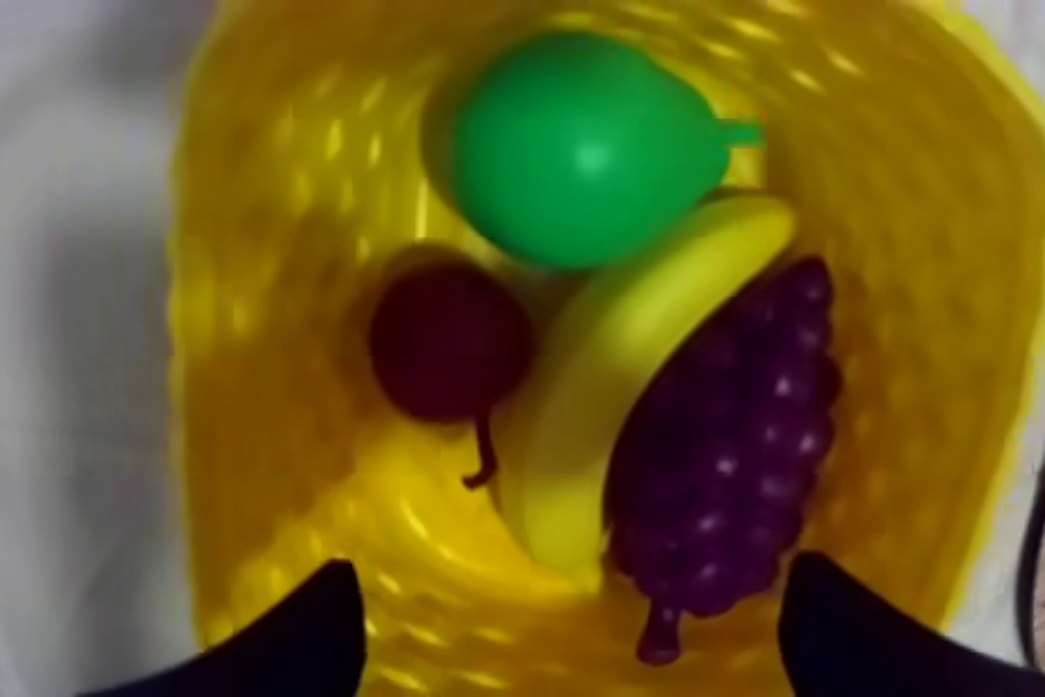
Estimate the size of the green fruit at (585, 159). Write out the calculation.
Real size ≈ 6.6 cm
Opposite edges: (473, 85), (677, 220)
Size in the image = √((677 − 473)² + (220 − 85)²) = 245 px
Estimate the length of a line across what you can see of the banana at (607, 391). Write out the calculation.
Real size ≈ 12.1 cm
Opposite edges: (523, 544), (712, 202)
Size in the image = √((712 − 523)² + (544 − 202)²) = 391 px
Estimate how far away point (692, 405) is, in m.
0.200
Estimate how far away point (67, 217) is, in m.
0.232
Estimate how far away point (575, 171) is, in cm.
17.3
